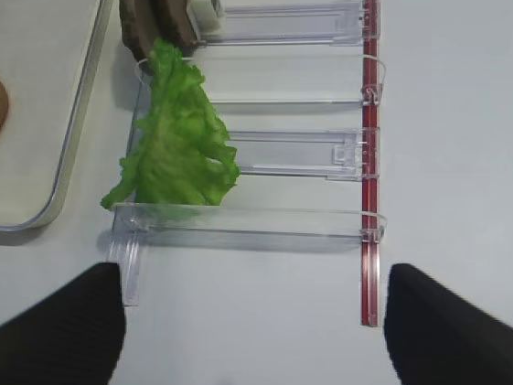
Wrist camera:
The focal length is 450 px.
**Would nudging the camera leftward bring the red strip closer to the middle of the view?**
no

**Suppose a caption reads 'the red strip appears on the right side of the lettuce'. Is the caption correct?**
yes

